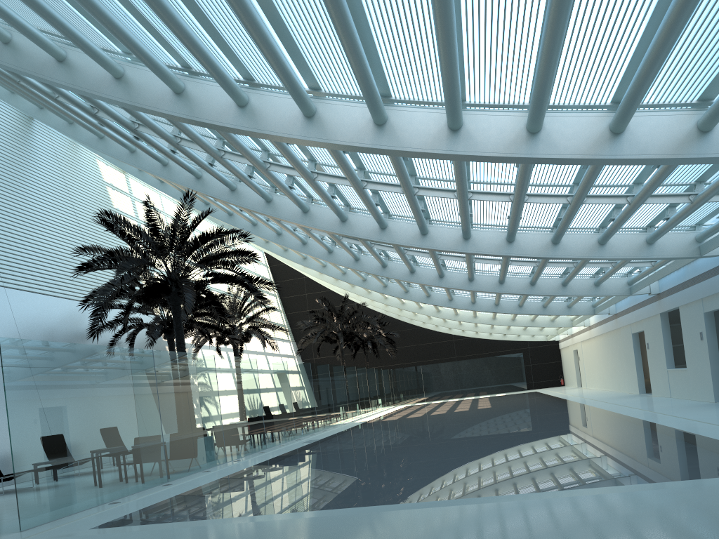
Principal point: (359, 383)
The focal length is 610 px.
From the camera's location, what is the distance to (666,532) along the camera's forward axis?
4626 millimetres

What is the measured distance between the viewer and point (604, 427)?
43.0 feet

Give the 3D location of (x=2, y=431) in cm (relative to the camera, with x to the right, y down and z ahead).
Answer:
(-946, 129, 1623)

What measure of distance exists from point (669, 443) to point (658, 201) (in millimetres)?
4021

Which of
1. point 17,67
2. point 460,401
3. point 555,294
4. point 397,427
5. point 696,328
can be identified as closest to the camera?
point 17,67

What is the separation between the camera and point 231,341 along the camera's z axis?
27.5 meters

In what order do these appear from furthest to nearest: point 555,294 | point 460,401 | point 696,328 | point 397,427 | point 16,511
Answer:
point 460,401 > point 397,427 > point 555,294 > point 696,328 > point 16,511

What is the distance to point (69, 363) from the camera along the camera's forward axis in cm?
962

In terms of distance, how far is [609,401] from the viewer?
2046cm

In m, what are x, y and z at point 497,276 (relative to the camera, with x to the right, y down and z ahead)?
(4.39, -3.39, 19.48)

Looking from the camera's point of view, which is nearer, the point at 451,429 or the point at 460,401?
the point at 451,429

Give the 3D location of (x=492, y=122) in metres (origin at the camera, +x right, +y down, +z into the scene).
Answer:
(1.64, -3.22, 7.55)

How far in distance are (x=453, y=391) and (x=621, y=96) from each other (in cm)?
3631

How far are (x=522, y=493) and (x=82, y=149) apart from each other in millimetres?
25375

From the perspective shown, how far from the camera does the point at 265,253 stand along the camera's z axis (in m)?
47.1

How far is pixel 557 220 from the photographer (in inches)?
475

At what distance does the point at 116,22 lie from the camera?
6778mm

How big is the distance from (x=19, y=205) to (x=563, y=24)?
20.0 m

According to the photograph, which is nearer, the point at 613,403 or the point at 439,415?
the point at 613,403

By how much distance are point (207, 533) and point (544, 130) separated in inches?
243

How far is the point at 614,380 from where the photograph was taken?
87.4 feet

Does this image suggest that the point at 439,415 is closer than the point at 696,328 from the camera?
No

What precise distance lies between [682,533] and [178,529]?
5.18 m
